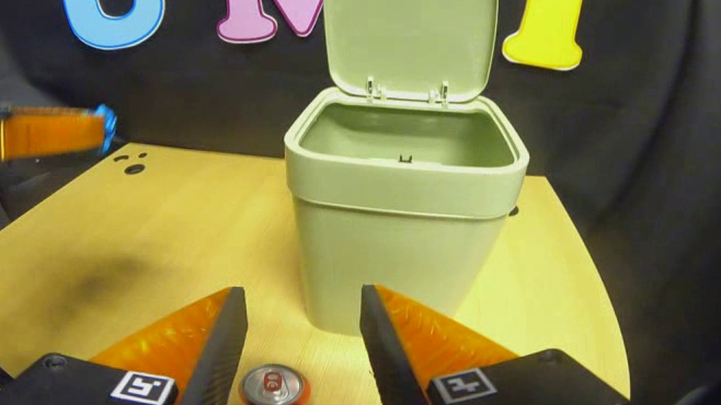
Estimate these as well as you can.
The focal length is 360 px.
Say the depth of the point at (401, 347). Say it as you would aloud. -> One hundred nine millimetres
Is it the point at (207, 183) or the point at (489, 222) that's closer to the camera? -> The point at (489, 222)
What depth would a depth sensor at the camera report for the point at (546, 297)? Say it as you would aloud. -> Four hundred seventy-eight millimetres
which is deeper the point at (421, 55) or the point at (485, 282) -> The point at (485, 282)
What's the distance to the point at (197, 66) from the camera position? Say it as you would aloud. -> Five hundred eighty-seven millimetres
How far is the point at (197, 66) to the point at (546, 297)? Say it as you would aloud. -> Seven hundred eighty-three millimetres
